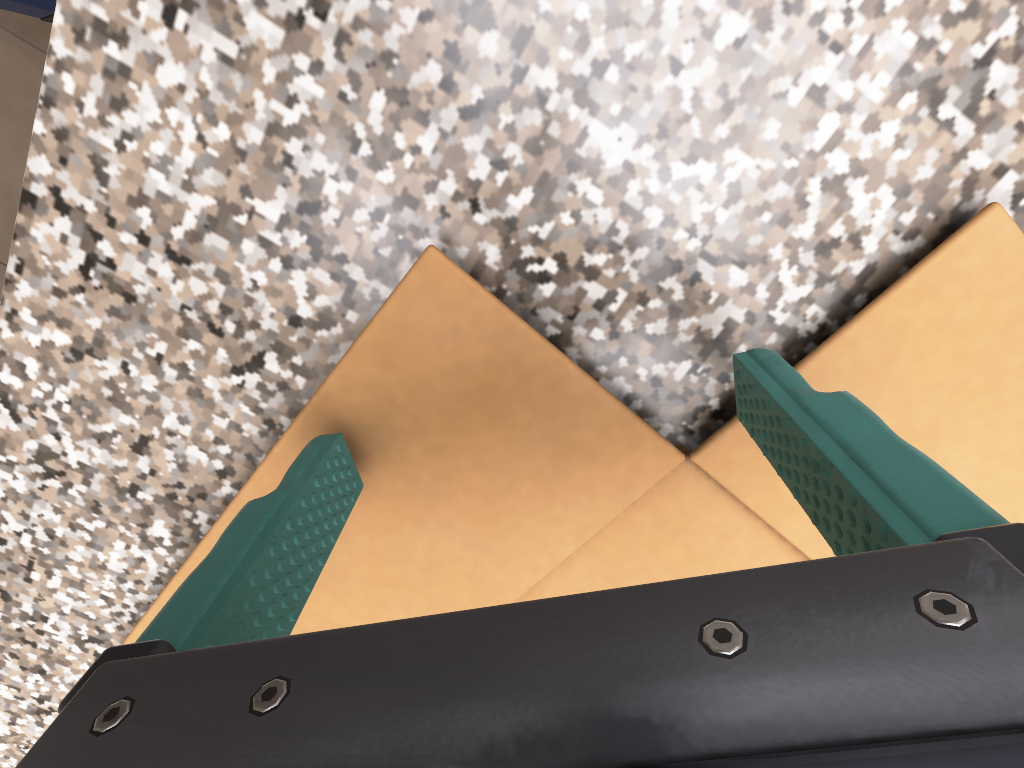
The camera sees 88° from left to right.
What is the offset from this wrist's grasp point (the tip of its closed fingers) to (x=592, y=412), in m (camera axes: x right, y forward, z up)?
(0.018, 0.006, 0.003)

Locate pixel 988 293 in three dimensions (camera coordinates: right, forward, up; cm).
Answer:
(12.5, 13.9, 2.4)

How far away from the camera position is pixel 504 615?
0.06 m

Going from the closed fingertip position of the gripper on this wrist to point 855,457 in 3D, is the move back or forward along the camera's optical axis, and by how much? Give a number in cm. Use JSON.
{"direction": "back", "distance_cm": 6.1}

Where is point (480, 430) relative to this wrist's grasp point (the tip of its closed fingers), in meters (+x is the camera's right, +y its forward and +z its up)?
(-0.016, 0.010, -0.003)

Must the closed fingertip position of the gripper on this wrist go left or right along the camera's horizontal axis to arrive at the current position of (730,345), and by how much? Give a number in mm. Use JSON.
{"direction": "right", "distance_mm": 59}

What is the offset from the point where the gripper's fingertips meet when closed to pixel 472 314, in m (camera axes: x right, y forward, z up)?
(-0.017, -0.005, 0.031)

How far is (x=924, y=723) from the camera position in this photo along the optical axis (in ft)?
0.14

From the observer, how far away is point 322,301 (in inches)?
6.26

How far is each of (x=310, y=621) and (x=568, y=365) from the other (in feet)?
0.46

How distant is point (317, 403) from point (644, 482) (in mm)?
104

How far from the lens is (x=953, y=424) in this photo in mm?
155

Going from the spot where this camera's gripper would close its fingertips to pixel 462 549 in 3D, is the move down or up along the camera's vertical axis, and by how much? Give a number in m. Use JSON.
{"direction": "down", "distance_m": 0.045}

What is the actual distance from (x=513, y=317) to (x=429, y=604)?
0.373 feet

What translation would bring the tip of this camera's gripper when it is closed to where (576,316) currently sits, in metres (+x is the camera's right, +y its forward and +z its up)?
(0.013, 0.005, 0.032)

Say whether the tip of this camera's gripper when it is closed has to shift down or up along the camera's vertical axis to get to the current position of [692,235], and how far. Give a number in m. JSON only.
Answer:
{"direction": "up", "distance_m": 0.053}

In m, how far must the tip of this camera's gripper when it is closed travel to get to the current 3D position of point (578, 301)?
0.04

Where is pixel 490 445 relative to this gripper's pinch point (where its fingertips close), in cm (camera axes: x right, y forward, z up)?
(-1.3, 1.3, -0.7)

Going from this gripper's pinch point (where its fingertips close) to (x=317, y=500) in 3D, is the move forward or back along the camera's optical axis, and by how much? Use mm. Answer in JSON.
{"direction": "back", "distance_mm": 18}

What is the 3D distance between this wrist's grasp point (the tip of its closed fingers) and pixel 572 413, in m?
0.01
